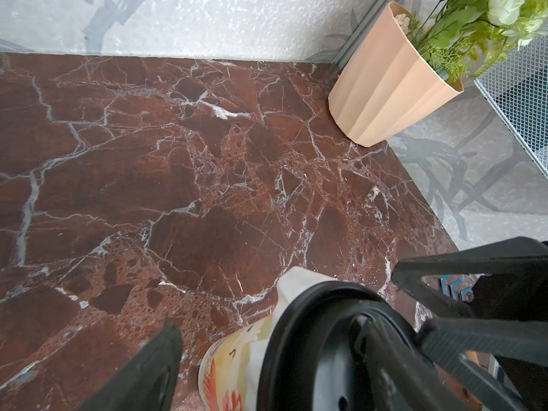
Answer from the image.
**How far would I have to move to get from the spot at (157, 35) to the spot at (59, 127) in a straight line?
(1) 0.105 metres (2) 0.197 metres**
2

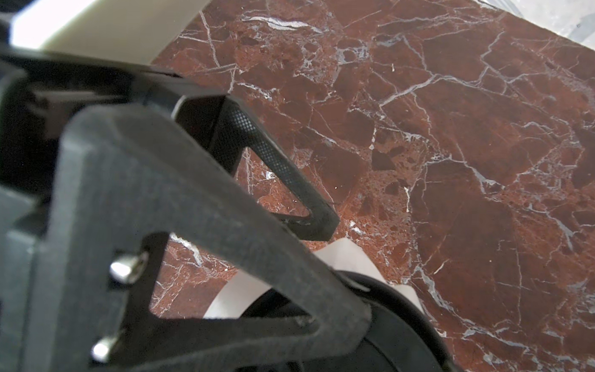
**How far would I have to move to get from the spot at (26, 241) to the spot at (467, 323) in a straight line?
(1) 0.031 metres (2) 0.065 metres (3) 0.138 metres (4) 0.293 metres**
4

